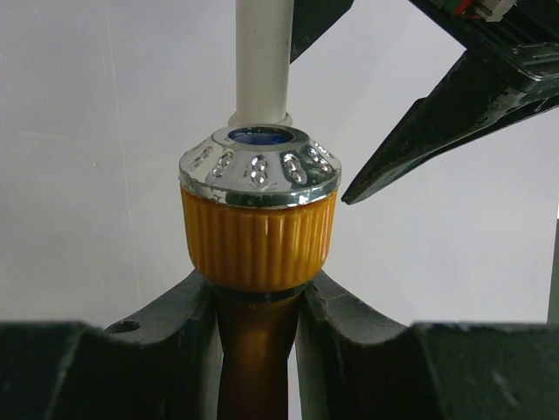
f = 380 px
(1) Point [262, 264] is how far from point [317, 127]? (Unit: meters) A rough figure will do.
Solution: About 0.48 m.
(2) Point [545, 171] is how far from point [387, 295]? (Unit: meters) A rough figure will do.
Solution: About 0.33 m.
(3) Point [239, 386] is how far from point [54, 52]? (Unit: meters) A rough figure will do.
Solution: About 0.51 m.
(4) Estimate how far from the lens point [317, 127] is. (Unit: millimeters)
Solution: About 545 mm.
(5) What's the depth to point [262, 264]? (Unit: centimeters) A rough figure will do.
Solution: About 9 cm.
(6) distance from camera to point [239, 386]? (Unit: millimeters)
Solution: About 105 mm.
